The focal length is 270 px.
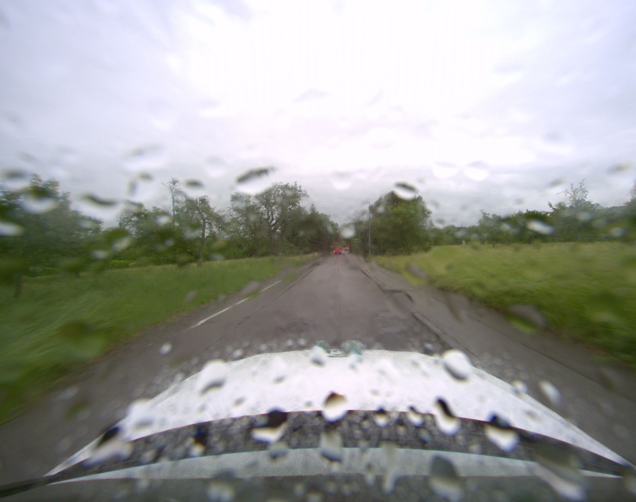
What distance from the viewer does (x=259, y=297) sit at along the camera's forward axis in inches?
366

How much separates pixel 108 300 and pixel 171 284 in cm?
255

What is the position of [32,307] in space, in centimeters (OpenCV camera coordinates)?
(-711, 140, 715)

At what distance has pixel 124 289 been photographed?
7.98 meters

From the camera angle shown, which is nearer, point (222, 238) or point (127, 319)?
point (127, 319)

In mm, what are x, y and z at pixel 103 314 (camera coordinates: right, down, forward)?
(-4090, 1206, 5408)

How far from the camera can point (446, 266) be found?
9.25m

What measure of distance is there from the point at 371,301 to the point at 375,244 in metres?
28.9

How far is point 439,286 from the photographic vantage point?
29.4 feet

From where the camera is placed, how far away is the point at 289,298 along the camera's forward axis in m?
8.84

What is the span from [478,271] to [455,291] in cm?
101

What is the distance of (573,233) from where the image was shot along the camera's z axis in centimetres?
2735

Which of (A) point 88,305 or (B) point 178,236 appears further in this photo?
(B) point 178,236

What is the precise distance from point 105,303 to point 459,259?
9473mm

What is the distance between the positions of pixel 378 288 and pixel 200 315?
616cm

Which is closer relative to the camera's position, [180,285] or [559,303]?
[559,303]

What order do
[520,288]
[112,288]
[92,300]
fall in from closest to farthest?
[520,288], [92,300], [112,288]

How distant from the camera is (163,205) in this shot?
22498 mm

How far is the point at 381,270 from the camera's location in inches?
655

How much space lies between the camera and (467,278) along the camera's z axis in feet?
21.7

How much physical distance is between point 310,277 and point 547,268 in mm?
11999

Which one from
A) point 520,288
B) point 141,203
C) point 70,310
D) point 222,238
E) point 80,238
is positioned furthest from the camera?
point 222,238

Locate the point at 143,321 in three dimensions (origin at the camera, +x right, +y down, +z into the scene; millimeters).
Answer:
(-3651, 1466, 5878)
